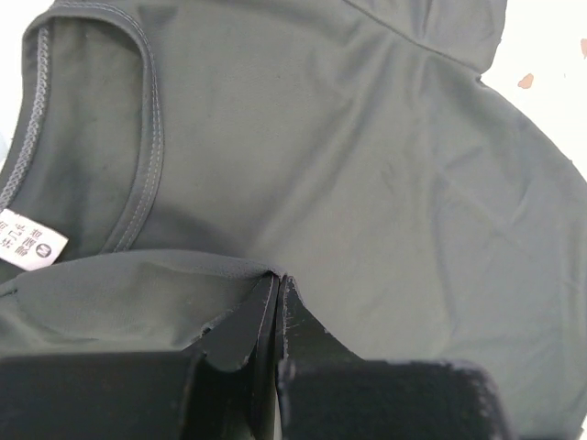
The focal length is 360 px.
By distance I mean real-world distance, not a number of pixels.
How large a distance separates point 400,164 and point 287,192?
0.08m

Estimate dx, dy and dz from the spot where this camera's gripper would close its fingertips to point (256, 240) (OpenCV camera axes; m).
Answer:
(-0.018, -0.014, 0.071)

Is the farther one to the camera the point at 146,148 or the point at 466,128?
the point at 466,128

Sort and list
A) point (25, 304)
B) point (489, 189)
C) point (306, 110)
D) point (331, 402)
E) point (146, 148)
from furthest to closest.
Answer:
1. point (489, 189)
2. point (306, 110)
3. point (146, 148)
4. point (25, 304)
5. point (331, 402)

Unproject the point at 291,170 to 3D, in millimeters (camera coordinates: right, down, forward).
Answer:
(-5, -32, 218)

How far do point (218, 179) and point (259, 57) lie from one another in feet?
0.23

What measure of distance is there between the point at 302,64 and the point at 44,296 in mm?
178

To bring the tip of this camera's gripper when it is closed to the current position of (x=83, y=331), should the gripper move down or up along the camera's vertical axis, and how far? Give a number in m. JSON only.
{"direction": "down", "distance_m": 0.027}

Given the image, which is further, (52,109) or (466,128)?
(466,128)

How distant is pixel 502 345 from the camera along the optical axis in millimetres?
327

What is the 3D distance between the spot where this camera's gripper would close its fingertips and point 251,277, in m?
0.03

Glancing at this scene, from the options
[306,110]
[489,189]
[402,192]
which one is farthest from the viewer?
[489,189]

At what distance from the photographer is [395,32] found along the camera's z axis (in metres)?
0.23

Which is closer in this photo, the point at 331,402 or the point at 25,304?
the point at 331,402

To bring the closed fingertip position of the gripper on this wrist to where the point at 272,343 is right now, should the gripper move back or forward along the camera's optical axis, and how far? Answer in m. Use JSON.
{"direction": "back", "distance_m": 0.065}

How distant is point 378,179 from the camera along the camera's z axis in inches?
9.54

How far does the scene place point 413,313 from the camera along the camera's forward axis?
0.28m

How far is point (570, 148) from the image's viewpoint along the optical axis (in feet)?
1.01

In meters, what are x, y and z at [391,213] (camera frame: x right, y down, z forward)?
(0.064, -0.007, 0.252)

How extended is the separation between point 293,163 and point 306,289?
83 millimetres

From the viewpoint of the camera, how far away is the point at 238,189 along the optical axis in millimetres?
209

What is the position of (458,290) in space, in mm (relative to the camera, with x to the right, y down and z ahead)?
(130, 55, 291)

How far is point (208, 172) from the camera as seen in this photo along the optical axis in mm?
201

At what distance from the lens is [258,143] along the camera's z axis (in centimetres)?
20.8

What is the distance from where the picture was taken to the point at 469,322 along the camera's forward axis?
0.998ft

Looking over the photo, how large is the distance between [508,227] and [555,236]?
6.3cm

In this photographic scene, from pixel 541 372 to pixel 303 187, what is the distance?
0.33 meters
